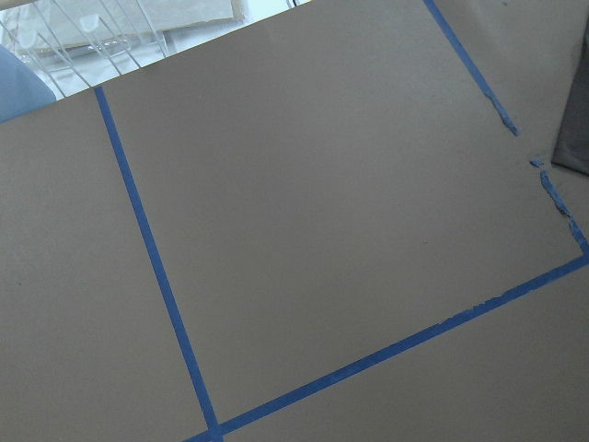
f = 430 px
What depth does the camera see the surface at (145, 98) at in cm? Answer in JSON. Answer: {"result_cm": 49.4}
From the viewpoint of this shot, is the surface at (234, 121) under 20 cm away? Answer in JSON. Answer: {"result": false}
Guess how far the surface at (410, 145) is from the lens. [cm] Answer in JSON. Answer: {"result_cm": 46.6}
